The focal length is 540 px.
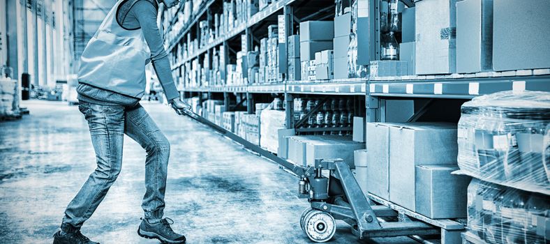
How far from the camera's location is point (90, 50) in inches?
115

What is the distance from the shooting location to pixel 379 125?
3510 mm

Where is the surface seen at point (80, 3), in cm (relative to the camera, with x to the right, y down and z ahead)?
(-1637, -996, 4584)

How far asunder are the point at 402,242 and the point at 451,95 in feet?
3.11

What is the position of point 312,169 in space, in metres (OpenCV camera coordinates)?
(0.23, 0.29, 3.30)

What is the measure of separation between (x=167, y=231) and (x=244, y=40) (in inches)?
228

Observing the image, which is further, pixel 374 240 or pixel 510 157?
pixel 374 240

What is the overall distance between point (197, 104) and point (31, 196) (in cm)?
1060

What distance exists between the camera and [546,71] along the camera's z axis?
2.22 meters

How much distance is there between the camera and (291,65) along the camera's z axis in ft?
20.3

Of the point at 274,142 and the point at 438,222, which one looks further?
the point at 274,142

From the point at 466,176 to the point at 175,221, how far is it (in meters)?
2.00

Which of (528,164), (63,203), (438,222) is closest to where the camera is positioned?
(528,164)

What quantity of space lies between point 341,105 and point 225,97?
4.79 m

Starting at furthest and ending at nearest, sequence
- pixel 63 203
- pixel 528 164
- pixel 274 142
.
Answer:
pixel 274 142 > pixel 63 203 > pixel 528 164

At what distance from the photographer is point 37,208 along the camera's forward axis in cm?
426

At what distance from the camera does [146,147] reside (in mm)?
3148

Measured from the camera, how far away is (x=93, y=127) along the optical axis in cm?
294

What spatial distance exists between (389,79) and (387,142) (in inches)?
19.9

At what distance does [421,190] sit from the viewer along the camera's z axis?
2996 mm

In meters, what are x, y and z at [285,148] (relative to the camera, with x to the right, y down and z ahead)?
(0.12, 0.30, 5.99)

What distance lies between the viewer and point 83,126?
42.3 feet

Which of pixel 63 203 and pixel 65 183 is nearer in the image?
pixel 63 203
